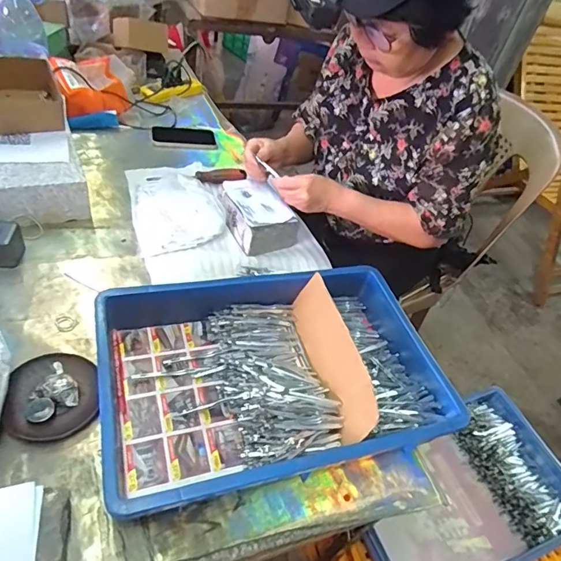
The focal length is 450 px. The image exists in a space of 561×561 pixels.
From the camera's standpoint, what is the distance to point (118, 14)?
128.6 centimetres

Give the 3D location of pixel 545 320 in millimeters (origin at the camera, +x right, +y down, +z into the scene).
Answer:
(934, 141, 1571)

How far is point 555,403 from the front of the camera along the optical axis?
1333 millimetres

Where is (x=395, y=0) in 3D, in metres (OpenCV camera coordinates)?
(0.151, -0.368, 0.588)

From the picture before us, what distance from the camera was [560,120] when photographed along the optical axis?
71.83 inches

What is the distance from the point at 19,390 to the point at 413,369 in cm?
51.8

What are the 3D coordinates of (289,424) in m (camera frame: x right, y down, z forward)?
(0.011, 0.175, 0.542)

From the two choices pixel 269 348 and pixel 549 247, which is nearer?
pixel 269 348

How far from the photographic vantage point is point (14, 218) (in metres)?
0.724

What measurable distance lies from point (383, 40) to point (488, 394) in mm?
724

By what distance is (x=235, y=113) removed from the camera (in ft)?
6.770

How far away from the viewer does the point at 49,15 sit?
1.107 m

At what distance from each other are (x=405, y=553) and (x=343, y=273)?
47.1 centimetres

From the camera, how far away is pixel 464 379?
138.2cm

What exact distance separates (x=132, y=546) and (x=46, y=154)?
2.080 ft

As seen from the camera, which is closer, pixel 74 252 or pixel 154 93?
pixel 74 252

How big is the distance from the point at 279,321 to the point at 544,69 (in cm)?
172.4

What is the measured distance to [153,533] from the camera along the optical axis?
1.544 feet

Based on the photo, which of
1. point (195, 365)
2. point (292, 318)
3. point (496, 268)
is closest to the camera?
point (195, 365)

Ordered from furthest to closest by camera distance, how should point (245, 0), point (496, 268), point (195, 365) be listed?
point (496, 268) > point (245, 0) > point (195, 365)

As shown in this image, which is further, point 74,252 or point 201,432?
point 74,252

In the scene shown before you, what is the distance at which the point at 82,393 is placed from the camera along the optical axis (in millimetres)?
551

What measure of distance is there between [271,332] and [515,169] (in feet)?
4.793
